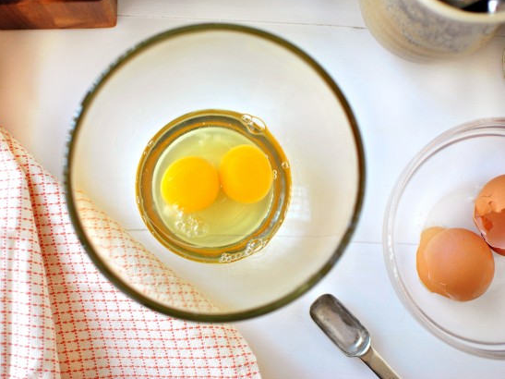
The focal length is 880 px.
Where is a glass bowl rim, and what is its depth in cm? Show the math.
Pixel: (129, 288)
Opposite edges: (121, 55), (298, 297)
Size in the image = √((298 − 121)² + (297 − 55)²) = 300 px
Real size ≈ 17.7 cm
Depth = focal length × real size / size in the image = 880 × 17.7 / 300 = 51.9 cm
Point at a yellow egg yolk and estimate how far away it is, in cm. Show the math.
Pixel: (246, 174)
Opposite edges: (238, 146), (252, 202)
Size in the image = √((252 − 238)² + (202 − 146)²) = 58 px
Real size ≈ 3.8 cm
Depth = focal length × real size / size in the image = 880 × 3.8 / 58 = 57.7 cm
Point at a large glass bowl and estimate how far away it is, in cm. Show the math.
Pixel: (217, 87)
Opposite edges: (65, 170), (361, 165)
Size in the image = √((361 − 65)² + (170 − 165)²) = 296 px
Real size ≈ 18.6 cm
Depth = focal length × real size / size in the image = 880 × 18.6 / 296 = 55.3 cm
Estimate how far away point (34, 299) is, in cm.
56.4
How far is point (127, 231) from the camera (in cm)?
57.5
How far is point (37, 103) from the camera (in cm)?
59.7
